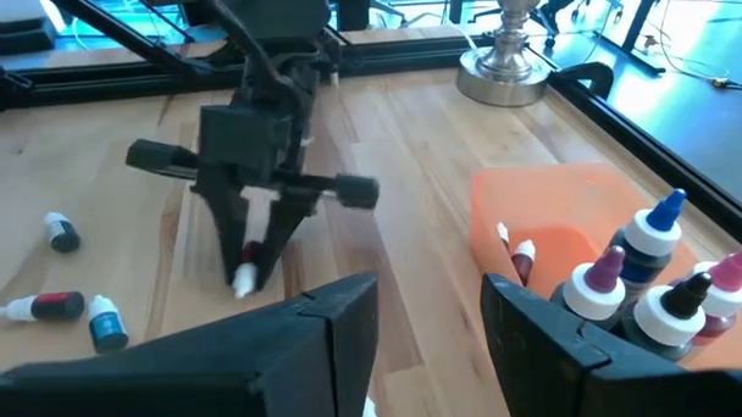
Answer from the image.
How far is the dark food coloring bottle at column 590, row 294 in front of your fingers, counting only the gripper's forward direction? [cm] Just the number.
7.7

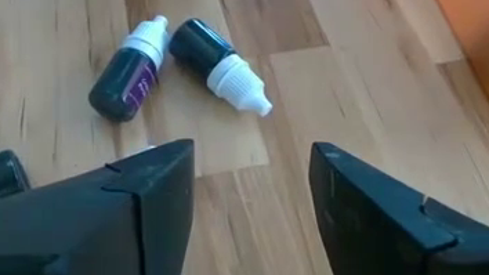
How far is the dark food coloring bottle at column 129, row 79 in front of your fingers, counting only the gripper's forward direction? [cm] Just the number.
6.1

